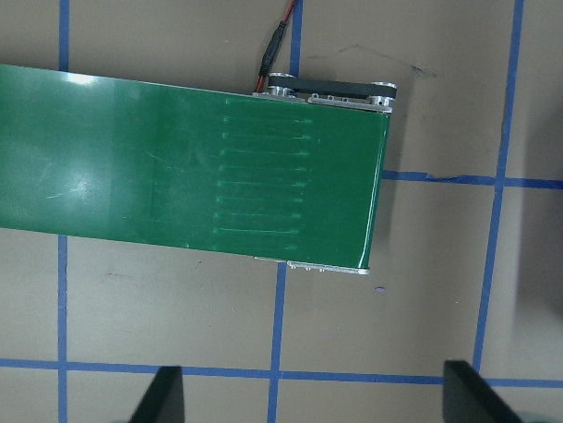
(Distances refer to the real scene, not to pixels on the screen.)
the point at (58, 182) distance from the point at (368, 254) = 0.300 meters.
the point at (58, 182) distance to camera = 0.397 meters.
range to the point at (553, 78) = 0.463 meters.
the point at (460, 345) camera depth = 0.501 meters.
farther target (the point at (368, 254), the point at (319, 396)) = The point at (319, 396).
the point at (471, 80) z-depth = 0.461 meters.
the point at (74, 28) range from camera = 0.441 meters.
